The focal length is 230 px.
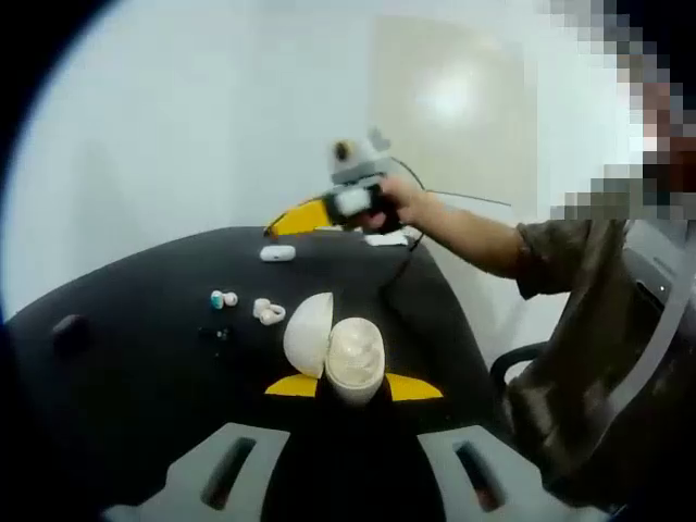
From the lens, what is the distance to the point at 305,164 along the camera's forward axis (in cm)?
64.2

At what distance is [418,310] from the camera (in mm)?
216

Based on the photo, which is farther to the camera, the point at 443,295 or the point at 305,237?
the point at 305,237

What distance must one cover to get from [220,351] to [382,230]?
0.235m

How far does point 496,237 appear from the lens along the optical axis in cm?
27.6

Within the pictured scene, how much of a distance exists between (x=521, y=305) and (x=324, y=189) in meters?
0.764

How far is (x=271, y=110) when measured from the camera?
0.585 m

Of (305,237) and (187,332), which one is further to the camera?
(305,237)

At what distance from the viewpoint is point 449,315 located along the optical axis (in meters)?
0.205

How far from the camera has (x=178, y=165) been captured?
0.447 metres

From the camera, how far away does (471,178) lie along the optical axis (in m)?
0.580

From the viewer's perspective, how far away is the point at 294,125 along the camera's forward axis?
600 millimetres

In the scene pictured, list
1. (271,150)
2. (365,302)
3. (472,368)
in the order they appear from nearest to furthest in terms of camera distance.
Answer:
1. (472,368)
2. (365,302)
3. (271,150)

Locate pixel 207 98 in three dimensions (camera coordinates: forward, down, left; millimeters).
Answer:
(436, -512, 448)

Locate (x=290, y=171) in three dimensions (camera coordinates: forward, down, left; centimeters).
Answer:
(65.5, -30.4, 20.3)

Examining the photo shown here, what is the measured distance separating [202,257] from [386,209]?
1.082ft

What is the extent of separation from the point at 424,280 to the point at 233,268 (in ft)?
0.900

